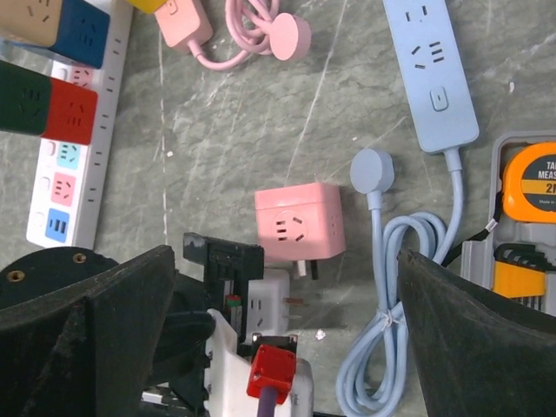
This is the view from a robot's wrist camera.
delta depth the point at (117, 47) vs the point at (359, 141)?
0.093 m
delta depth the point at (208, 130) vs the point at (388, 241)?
0.100 m
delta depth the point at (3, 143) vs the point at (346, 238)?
0.188 m
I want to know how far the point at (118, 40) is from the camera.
0.424 m
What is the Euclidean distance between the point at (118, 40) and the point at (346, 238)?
0.331 m
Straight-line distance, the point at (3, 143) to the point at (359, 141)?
0.485 m
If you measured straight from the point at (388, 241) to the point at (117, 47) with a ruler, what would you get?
0.361 m
